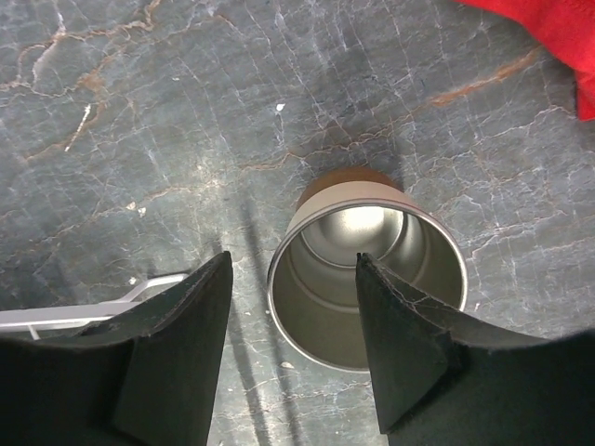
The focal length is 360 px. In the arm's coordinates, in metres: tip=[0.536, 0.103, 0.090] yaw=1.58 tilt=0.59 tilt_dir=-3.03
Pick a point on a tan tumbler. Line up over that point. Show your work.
Tan tumbler: at (383, 231)
Spot straight below the gripper: (293, 264)
Error right in the picture ≈ 0.050 m
Error up in the picture ≈ -0.008 m, after correcting for the viewing angle (in raw pixels, the point is above the landing spot)
Picture right, in the arm's axes = (cos(yaw), sin(yaw)) = (cos(1.58), sin(1.58)) = (-0.009, 1.000)
Picture up, in the arm's axes = (-sin(yaw), cos(yaw)) = (-1.000, -0.009)
Move = error right × picture right + error up × picture up = 0.050 × (-0.009, 1.000) + (-0.008) × (-1.000, -0.009) = (0.008, 0.050) m
Goal = tip + move = (0.536, 0.103) + (0.008, 0.050) = (0.544, 0.153) m
Length of the move = √(0.008² + 0.050²) = 0.051 m
Lined up already (within 0.02 m)? 0.051 ≥ 0.02, so no
